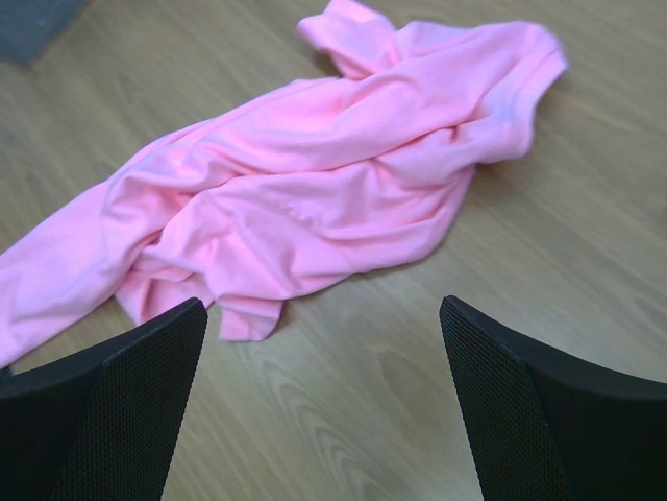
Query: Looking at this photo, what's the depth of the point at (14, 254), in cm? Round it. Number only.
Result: 35
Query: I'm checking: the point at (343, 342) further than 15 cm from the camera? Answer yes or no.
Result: Yes
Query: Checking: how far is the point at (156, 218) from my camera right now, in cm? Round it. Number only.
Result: 30
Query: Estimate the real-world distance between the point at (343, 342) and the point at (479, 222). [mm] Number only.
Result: 129
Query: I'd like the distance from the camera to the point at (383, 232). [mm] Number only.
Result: 290
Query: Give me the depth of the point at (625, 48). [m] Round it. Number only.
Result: 0.29
